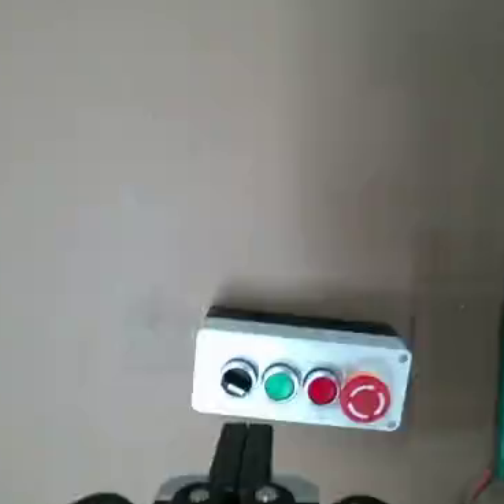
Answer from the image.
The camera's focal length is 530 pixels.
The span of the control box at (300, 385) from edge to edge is 3.1 inches.
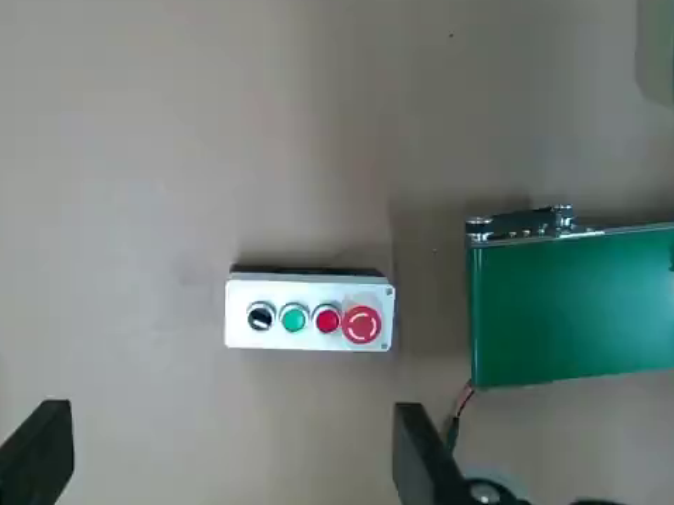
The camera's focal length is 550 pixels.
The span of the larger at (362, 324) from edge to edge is 1.5 inches.
